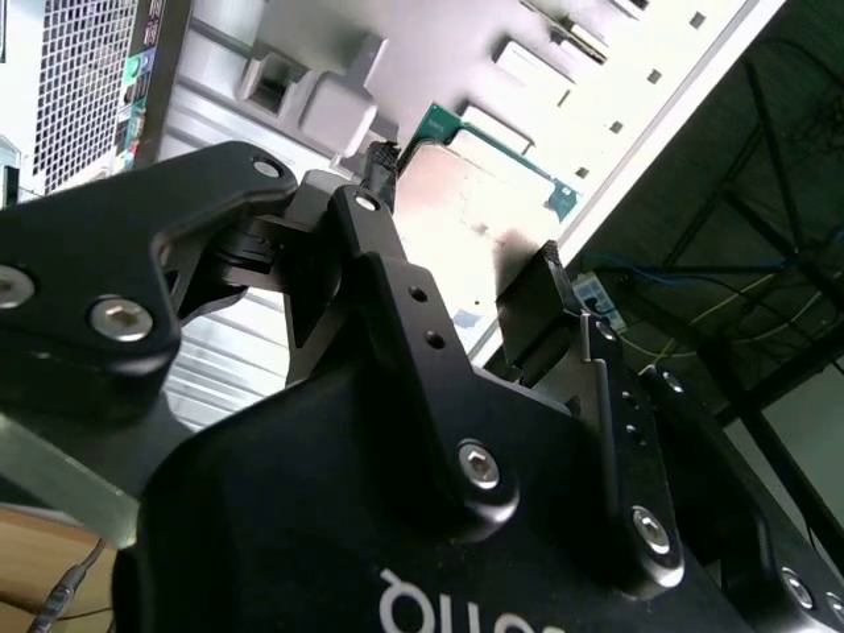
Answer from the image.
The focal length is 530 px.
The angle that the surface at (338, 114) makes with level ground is 3 deg.
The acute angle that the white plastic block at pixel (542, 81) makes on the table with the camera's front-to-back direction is 60 deg.
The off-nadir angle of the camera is 38 deg.
